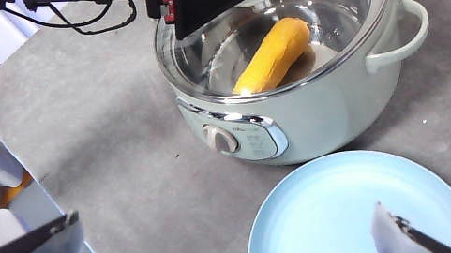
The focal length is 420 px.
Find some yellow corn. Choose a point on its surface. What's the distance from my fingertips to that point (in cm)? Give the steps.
Where the fingertips would meet: pixel (231, 222), depth ≈ 13.4 cm
Yellow corn: pixel (285, 41), depth ≈ 44.9 cm
Forward = object depth - fingertip depth = 44.9 - 13.4 = 31.5 cm
Right of the fingertips ≈ 5.7 cm
Down from the fingertips ≈ -13.2 cm
Distance = √(forward² + right² + down²) = √(31.5² + 5.7² + (-13.2)²) = 34.6 cm
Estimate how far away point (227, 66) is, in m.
0.517
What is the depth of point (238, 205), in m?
0.467
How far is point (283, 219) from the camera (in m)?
0.427
